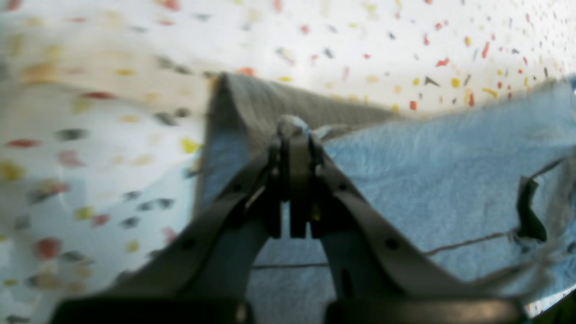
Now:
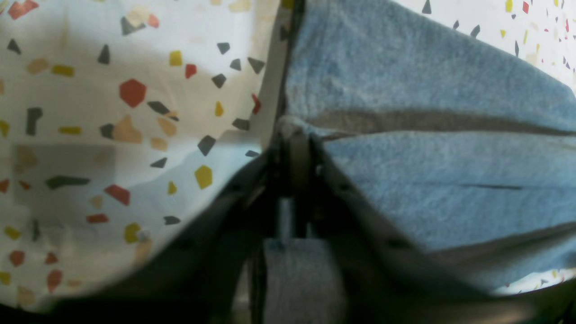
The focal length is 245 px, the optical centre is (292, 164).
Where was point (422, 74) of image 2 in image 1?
hidden
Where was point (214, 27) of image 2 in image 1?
[109, 186]
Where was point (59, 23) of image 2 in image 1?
out of view
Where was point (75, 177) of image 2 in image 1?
out of view
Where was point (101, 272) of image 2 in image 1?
out of view
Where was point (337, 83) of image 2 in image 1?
hidden
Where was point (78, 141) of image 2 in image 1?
out of view
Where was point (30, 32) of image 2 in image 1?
out of view
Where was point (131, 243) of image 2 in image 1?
out of view
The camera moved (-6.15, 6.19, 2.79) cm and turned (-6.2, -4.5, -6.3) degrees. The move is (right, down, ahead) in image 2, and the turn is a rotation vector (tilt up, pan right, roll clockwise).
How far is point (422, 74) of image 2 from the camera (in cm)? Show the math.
Match in image 1: hidden, so can't triangulate
Depth ≈ 16.9 cm
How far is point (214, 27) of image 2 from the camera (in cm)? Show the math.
Match in image 1: (109, 186)
Lens distortion: small
Corrected for the turn = (109, 186) rotated by (6.2, 4.5, 6.3) degrees = (137, 141)
Parallax in y = 141 - 27 = 114 px
Pixels from centre = 141 - 164 = -23 px
Depth = (focal length × move down - pixels from centre × move ahead) / parallax = (245 × 6.19 - (-23) × 2.79) / 114 = (1516.55 - (-64.17)) / 114 = 1580.72 / 114 = 13.9 cm
